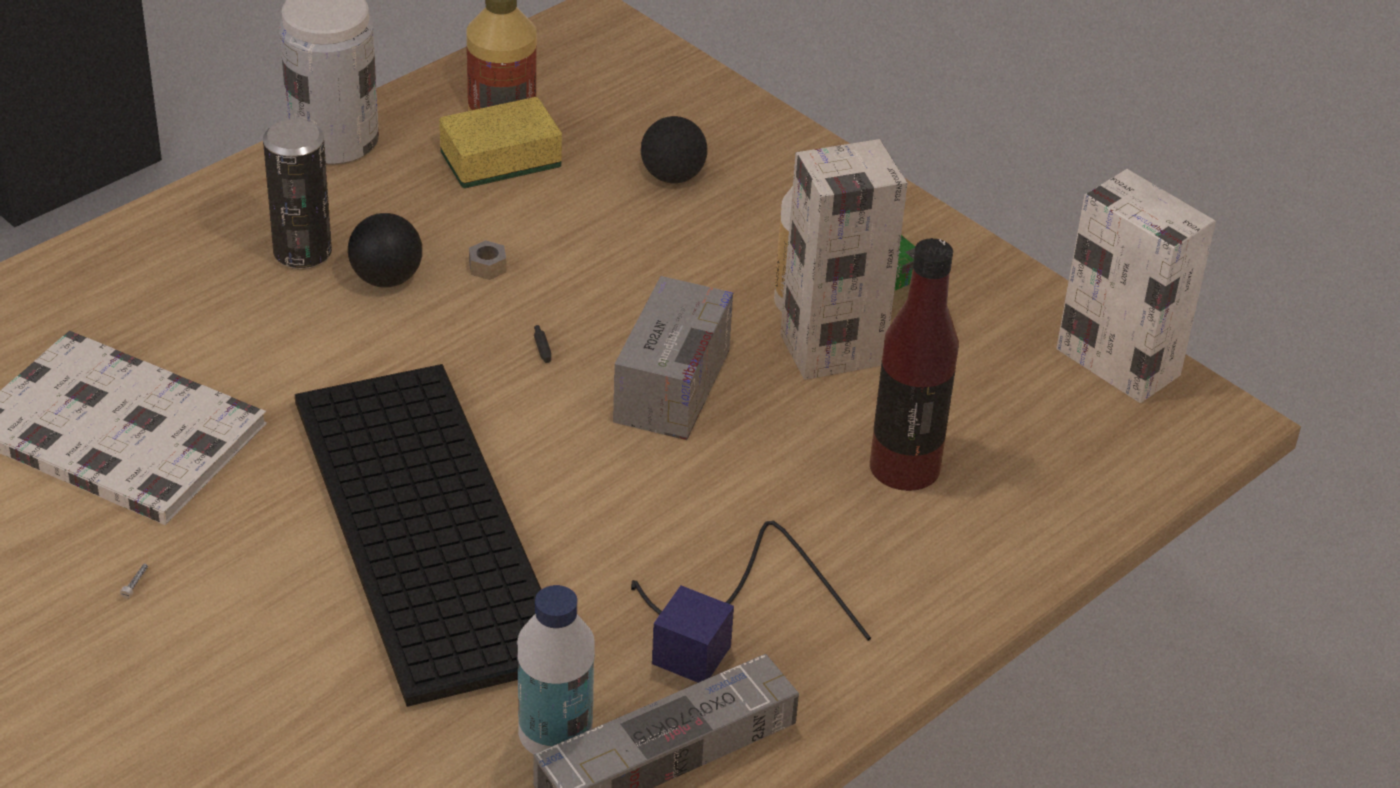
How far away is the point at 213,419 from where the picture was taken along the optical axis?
2062 mm

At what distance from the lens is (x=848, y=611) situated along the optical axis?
6.376 ft

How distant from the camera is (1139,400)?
2.15m

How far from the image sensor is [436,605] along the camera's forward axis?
1915 mm

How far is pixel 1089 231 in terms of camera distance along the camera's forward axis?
82.67 inches

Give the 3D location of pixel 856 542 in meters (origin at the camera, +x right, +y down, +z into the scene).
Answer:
(0.127, 0.120, 2.007)

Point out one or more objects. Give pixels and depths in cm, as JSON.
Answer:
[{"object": "ball", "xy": [385, 250], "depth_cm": 217.7}, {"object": "box", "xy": [672, 357], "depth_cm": 206.5}]

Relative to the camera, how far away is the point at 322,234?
87.38 inches

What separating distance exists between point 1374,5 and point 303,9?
2.30 metres

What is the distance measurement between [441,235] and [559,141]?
0.15 meters

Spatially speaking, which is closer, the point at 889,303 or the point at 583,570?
the point at 583,570

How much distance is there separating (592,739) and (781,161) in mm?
780

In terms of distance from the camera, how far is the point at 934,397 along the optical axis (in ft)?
6.52

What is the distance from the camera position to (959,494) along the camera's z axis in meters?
2.05

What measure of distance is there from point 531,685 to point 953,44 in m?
2.31

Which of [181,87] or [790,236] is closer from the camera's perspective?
[790,236]

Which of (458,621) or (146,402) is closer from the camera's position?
(458,621)

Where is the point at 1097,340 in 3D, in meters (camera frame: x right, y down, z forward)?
(0.346, -0.047, 2.153)
